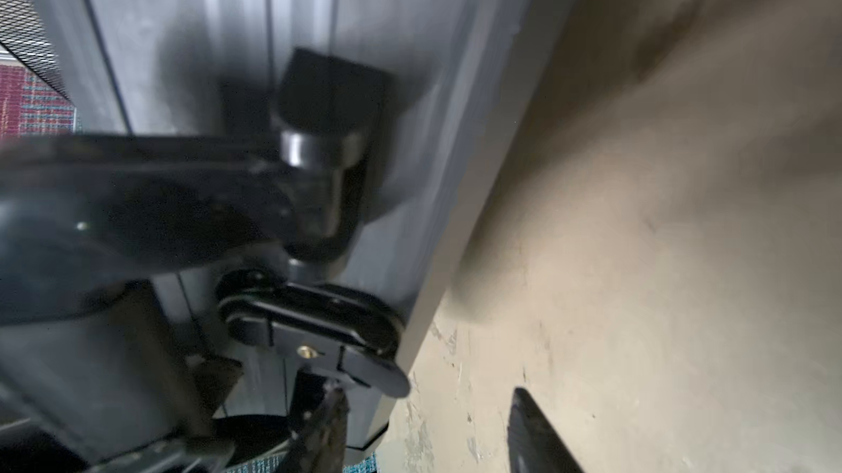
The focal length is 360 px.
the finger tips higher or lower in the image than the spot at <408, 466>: Higher.
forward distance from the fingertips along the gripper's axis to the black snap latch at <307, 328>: 1.4 cm.
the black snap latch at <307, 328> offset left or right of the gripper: 3.5 cm left.
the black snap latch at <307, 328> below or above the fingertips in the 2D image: Above.
